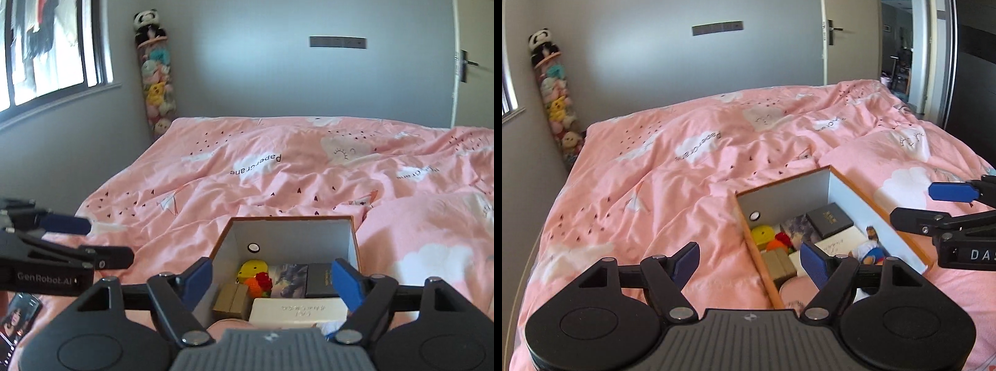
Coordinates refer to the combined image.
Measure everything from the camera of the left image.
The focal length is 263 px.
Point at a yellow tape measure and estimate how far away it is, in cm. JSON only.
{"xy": [251, 271], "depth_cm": 46.4}
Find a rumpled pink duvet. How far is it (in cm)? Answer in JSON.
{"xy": [295, 182], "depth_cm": 67.9}
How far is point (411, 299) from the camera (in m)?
0.079
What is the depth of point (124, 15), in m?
1.485
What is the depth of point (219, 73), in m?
1.943
